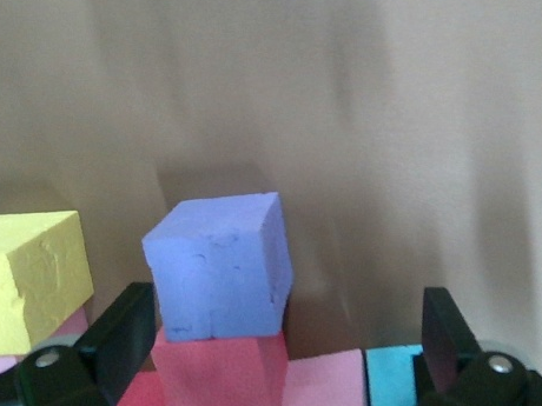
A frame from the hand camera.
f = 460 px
- Does reaching the purple cube at pixel (220, 266) mean moving the hand left or right? Tell me briefly.
- The purple cube at pixel (220, 266)? left.
- From the camera, how far is the purple cube at pixel (220, 266)? Tell me briefly.
- Estimated at 22.7 centimeters.
